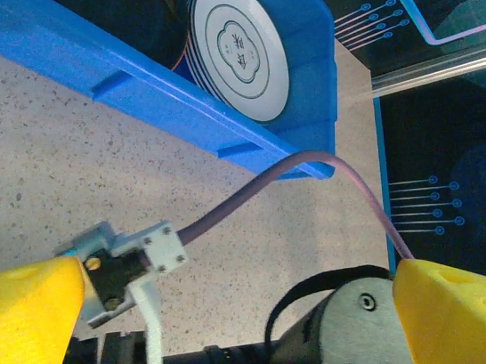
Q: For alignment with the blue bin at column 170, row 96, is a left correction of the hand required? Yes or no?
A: Yes
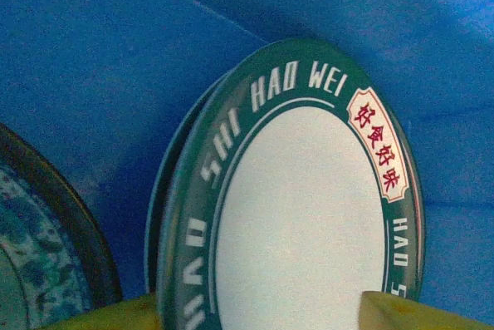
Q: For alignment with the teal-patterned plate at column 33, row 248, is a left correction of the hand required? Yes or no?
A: Yes
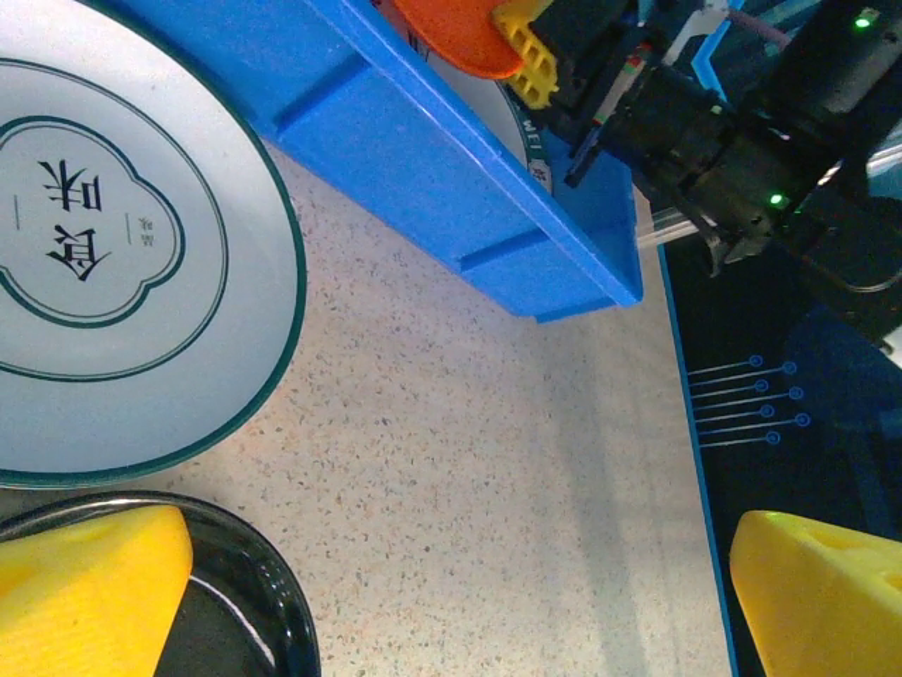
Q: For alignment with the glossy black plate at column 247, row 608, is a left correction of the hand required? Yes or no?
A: Yes
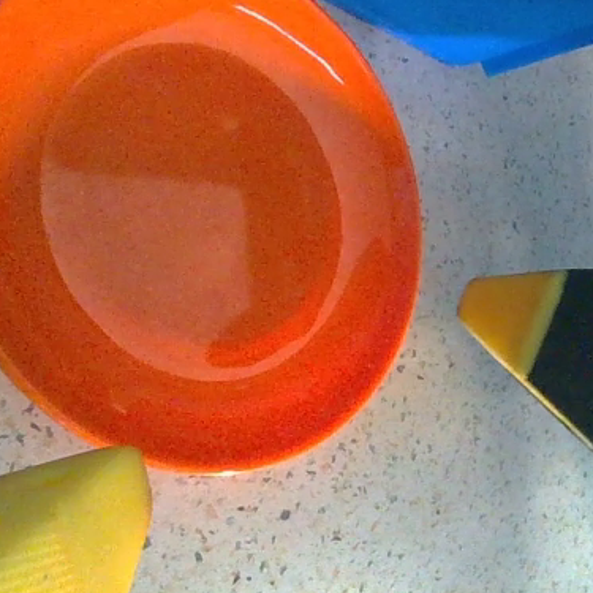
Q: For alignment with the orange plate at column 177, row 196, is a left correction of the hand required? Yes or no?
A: Yes
